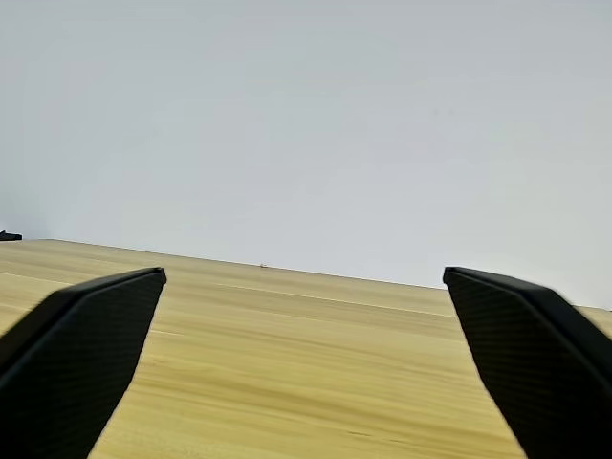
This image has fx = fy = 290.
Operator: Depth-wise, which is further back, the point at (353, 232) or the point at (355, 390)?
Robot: Of the point at (353, 232) and the point at (355, 390), the one farther from the camera is the point at (353, 232).
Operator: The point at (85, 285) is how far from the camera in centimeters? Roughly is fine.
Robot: The range from the camera to the point at (85, 285) is 6 centimeters.
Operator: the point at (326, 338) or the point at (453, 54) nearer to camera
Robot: From the camera's viewpoint, the closer of the point at (326, 338) and the point at (453, 54) is the point at (326, 338).
